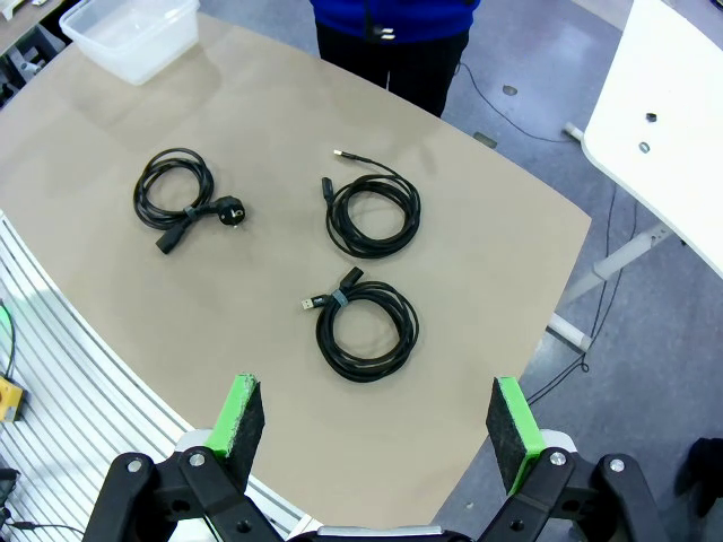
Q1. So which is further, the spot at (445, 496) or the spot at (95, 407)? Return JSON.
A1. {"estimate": "spot at (95, 407)"}

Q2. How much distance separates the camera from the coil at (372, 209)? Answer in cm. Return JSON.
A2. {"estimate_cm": 58.0}

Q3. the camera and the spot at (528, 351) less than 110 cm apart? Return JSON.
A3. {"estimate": true}

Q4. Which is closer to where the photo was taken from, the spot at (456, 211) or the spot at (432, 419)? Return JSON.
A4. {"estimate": "spot at (432, 419)"}

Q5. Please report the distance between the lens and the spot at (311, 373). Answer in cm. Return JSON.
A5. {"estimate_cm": 49.9}

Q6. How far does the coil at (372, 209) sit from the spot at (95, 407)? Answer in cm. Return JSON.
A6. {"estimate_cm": 58.7}

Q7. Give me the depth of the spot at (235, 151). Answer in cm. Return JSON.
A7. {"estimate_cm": 60.2}

